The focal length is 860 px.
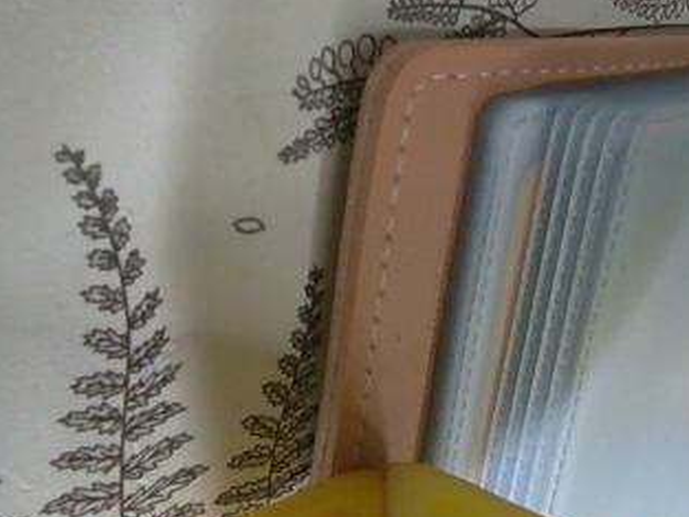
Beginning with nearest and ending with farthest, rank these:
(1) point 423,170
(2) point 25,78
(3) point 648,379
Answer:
(2) point 25,78 → (1) point 423,170 → (3) point 648,379

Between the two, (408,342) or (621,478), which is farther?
(621,478)

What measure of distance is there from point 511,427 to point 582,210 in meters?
0.026

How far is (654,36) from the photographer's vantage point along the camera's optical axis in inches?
3.79

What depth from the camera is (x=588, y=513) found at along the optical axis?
11.1cm

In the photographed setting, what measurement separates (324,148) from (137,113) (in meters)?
0.019

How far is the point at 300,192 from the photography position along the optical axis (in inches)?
3.08

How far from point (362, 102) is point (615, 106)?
0.086 feet

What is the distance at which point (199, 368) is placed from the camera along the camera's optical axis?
79 millimetres

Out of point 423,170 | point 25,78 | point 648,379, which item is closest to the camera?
point 25,78

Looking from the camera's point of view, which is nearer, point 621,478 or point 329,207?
point 329,207

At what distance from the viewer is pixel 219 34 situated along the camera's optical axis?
0.219 feet

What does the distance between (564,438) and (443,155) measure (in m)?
0.040

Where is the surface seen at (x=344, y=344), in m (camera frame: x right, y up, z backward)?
(0.000, -0.008, -0.084)

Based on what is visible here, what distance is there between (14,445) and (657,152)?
67mm

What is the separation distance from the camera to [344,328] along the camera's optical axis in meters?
0.084

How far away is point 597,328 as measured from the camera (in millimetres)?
95

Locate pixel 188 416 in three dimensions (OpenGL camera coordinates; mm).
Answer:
(-14, -14, -80)

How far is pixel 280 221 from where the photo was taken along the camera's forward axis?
0.257 feet

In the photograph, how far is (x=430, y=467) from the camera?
91 mm

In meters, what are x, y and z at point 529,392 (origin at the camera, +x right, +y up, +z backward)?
(0.020, -0.015, -0.094)

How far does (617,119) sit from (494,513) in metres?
0.039
